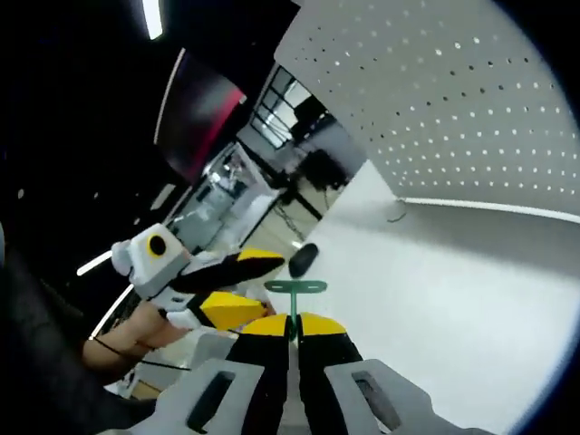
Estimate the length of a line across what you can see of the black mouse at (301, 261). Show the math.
True size ≈ 9.1 cm
Edge pixels: (290, 273), (316, 247)
Size in the image = sqrt((316 - 290)^2 + (273 - 247)^2) = 37 px
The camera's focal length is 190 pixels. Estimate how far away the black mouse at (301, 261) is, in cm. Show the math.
Distance from the camera = focal length * true size / size in the image = 190 * 9.1 / 37 = 46.7 cm
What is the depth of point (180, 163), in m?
0.773
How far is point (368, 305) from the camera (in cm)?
26.3
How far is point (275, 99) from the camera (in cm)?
445.9
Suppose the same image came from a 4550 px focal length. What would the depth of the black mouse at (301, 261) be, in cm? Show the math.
Distance from the camera = focal length * true size / size in the image = 4550 * 9.1 / 37 = 1119.1 cm
